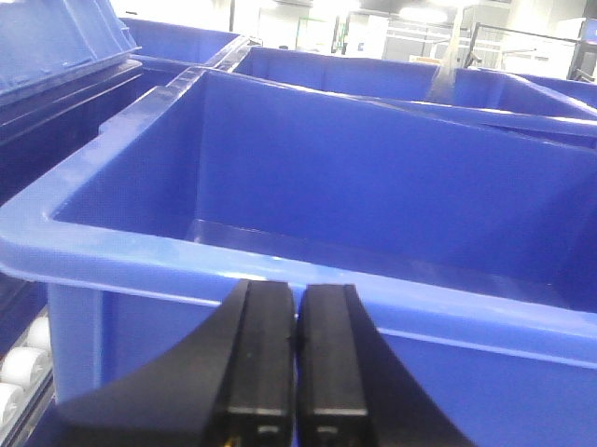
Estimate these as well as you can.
Prompt: depth check: the point at <405, 181> vs the point at <565, 350>, which is farther
Response: point at <405, 181>

Prompt: What distance separates the point at <161, 135> from the camera? (in millimeters)
Response: 330

Prompt: How far does the point at <560, 282> lie from the point of view of this shot? (in millimeters)
Response: 530

